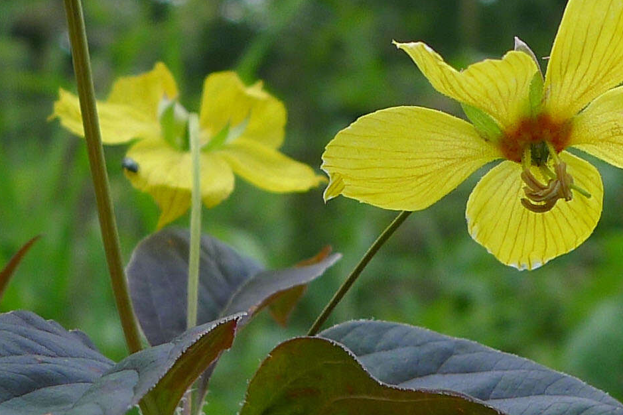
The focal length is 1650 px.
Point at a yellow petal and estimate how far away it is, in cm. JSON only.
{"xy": [403, 157], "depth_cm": 10.4}
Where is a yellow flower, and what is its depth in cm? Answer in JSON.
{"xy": [542, 122], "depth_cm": 10.8}
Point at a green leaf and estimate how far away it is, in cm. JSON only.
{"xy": [56, 412], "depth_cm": 9.0}
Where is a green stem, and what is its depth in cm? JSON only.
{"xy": [93, 127], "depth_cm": 10.4}
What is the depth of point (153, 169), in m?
0.126
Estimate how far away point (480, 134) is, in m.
0.108
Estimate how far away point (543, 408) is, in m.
0.094
